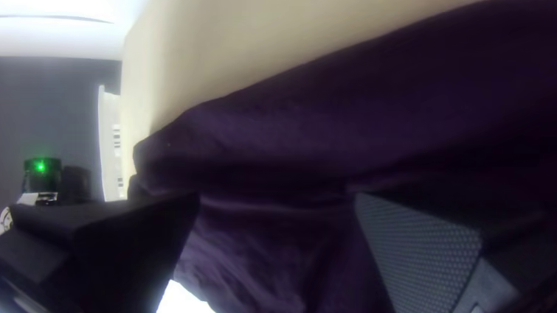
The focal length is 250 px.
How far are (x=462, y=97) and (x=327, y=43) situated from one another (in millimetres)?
80

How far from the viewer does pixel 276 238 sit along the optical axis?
0.140 meters

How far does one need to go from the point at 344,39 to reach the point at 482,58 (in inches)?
2.88

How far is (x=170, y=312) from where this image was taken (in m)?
0.406

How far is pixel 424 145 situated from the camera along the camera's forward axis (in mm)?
87

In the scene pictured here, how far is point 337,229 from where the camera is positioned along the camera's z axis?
0.392 ft

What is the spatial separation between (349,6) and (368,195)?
3.86 inches

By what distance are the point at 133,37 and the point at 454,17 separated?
538 millimetres

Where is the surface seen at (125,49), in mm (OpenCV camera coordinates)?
(-348, -234, 460)

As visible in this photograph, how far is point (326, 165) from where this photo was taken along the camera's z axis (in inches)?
4.68

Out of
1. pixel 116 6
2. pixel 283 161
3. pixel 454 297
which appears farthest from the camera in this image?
pixel 116 6

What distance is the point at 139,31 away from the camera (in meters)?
0.377

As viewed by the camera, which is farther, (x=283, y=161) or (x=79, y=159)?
(x=79, y=159)

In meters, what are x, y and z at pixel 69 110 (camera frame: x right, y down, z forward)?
(-1.158, -0.220, 1.032)

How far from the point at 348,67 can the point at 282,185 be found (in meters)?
0.072

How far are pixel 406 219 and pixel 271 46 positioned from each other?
0.135 m

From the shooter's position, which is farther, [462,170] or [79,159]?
[79,159]

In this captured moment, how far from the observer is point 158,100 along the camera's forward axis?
299 mm

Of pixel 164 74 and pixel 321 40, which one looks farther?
pixel 164 74

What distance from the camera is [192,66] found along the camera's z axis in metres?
0.232

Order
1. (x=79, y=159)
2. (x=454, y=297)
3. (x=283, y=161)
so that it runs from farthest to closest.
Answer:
(x=79, y=159) → (x=283, y=161) → (x=454, y=297)

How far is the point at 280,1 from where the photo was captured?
14.7cm

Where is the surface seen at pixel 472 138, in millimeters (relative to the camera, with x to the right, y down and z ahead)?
(72, -5, 74)
